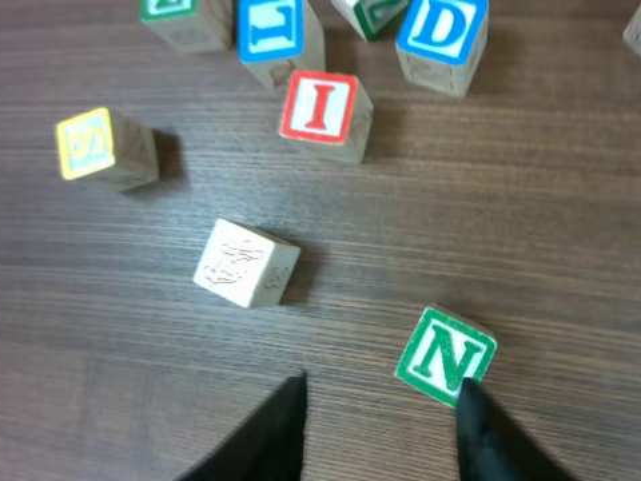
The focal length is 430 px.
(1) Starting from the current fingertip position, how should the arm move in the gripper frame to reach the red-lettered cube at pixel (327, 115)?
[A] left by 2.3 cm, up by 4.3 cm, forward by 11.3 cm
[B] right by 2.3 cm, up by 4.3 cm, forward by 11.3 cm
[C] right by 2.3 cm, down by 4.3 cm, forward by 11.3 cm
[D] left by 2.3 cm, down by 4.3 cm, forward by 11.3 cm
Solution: A
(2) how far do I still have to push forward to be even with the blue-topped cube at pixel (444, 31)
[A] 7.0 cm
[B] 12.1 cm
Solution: B
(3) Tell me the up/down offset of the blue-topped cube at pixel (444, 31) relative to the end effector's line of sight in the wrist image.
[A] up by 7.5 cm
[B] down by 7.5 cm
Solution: A
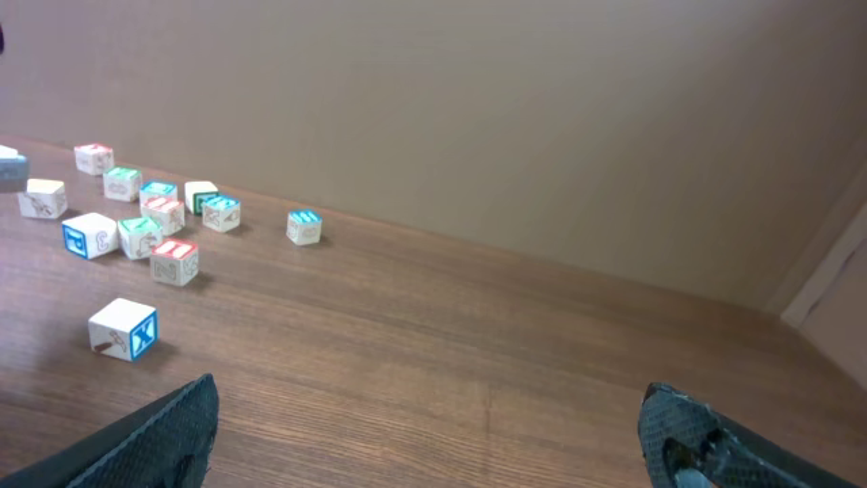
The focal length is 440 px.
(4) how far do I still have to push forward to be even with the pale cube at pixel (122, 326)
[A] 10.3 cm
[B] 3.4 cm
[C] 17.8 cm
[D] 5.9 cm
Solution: C
